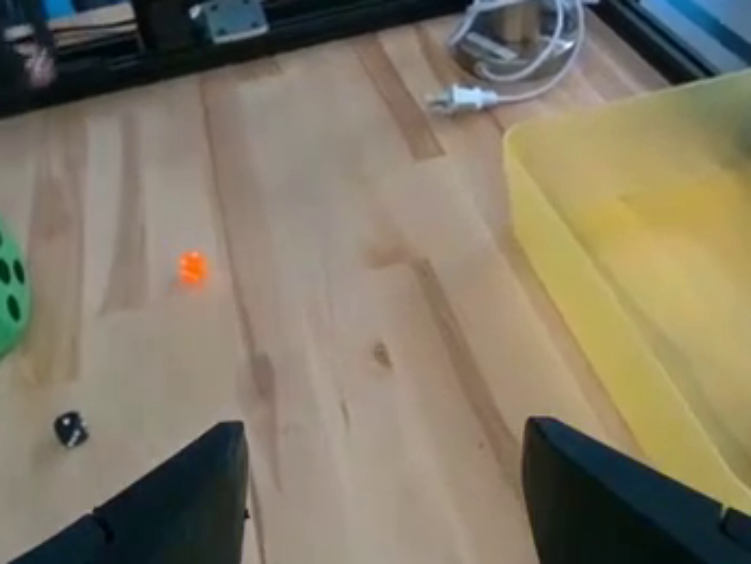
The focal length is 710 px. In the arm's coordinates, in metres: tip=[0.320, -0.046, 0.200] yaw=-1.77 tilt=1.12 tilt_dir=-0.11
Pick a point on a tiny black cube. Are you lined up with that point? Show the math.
Tiny black cube: at (68, 427)
Where the gripper would land if lowered vertically: below the picture
Offset right in the picture ≈ -0.187 m
Offset up in the picture ≈ 0.161 m
Picture right, in the arm's axes = (cos(yaw), sin(yaw)) = (cos(-1.77), sin(-1.77)) = (-0.198, -0.980)
Picture up, in the arm's axes = (-sin(yaw), cos(yaw)) = (0.980, -0.198)
Move = offset right · picture right + offset up · picture up = -0.187 · (-0.198, -0.980) + 0.161 · (0.980, -0.198) = (0.195, 0.151) m
Goal = tip + move = (0.320, -0.046) + (0.195, 0.151) = (0.515, 0.105) m
Length of the move = √(0.195² + 0.151²) = 0.247 m
Lined up (within 0.02 m)? 0.247 ≥ 0.02, so no
